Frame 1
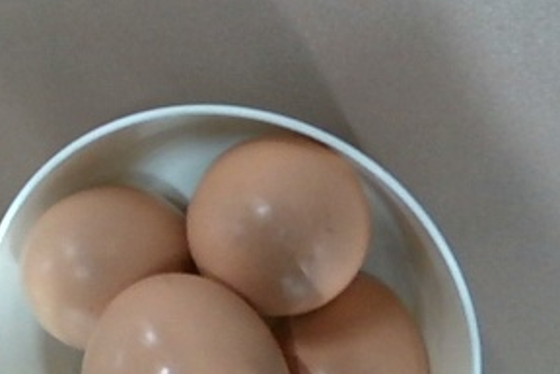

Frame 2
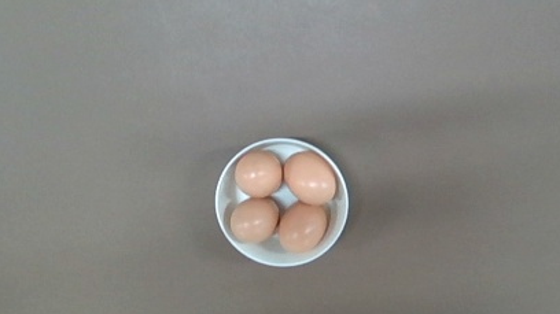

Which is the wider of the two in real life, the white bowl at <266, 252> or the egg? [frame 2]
white bowl
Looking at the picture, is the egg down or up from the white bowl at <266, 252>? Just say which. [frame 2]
up
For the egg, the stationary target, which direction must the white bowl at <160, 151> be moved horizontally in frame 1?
right
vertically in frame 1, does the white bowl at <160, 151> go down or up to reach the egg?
down
